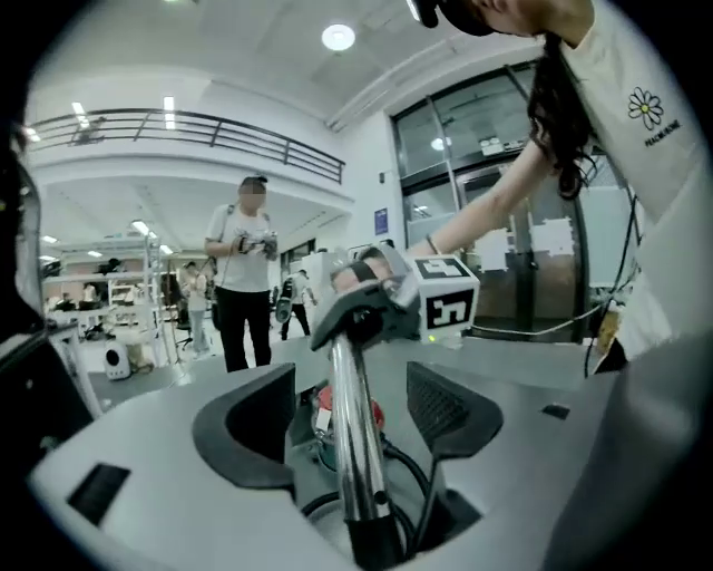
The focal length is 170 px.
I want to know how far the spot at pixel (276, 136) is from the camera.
2.292 m
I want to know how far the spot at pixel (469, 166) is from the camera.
1.940 m
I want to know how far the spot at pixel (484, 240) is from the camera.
2.001 m
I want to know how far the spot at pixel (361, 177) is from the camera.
3.081 m
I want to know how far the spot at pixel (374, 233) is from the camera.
2.943 m
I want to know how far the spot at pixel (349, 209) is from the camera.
3.274 m
